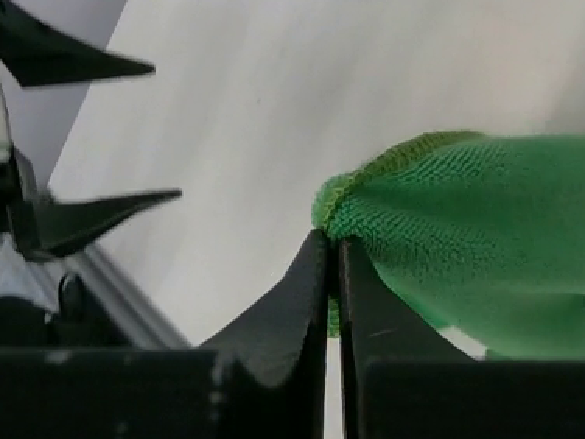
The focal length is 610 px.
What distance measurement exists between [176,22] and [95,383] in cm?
74.0

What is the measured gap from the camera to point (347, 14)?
0.544m

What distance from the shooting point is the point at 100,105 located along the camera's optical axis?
80.4 cm

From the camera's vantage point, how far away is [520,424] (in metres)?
0.032

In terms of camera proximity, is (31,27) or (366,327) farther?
(31,27)

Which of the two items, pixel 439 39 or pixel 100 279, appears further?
pixel 100 279

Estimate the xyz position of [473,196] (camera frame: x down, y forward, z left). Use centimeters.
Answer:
(-0.6, 15.7, -4.8)

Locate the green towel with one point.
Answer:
(554,228)

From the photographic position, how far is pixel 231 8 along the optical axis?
657 millimetres

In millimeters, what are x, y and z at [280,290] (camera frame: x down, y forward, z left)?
(12, 104, 2)

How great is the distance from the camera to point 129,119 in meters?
0.755

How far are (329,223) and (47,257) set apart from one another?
0.200m

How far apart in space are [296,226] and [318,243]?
1.372 feet

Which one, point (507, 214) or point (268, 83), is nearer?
point (507, 214)

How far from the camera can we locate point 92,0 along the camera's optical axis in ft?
2.717

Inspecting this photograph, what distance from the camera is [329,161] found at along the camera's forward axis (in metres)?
0.534

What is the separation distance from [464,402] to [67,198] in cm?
84.9

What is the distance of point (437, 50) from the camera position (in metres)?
0.475
